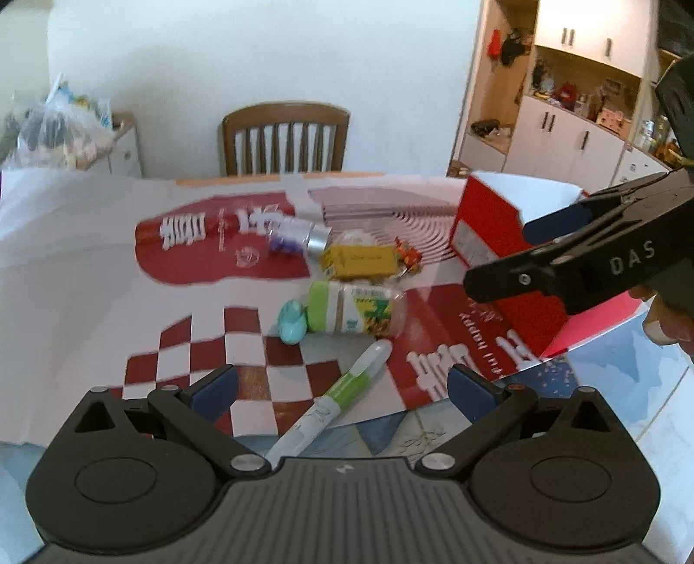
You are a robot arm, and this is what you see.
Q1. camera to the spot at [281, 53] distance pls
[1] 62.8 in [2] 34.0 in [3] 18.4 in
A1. [2]

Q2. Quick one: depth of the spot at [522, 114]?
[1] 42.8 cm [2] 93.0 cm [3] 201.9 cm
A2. [3]

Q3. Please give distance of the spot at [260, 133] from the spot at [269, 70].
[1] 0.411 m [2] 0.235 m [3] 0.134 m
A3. [2]

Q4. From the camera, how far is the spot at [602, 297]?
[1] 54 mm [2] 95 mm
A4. [2]

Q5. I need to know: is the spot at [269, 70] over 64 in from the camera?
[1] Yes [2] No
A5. [2]

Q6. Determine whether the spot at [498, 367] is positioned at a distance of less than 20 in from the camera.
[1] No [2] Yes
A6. [2]

